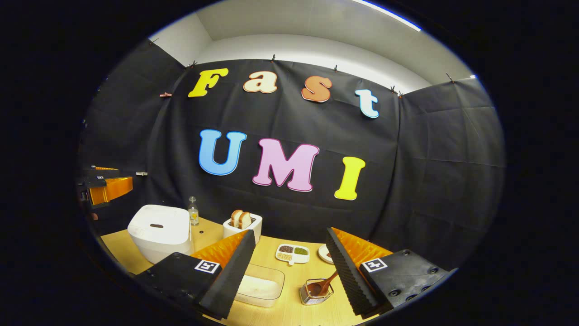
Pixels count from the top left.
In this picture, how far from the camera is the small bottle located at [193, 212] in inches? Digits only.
24.7

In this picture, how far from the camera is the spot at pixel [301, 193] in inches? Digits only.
33.0

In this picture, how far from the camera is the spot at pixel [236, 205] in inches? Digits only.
32.7

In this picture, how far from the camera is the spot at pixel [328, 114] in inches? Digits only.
33.4

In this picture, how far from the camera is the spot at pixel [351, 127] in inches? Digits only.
33.6

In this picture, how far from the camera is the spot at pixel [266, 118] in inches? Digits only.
33.1

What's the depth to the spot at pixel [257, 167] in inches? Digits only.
33.0

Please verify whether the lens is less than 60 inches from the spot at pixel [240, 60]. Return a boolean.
True

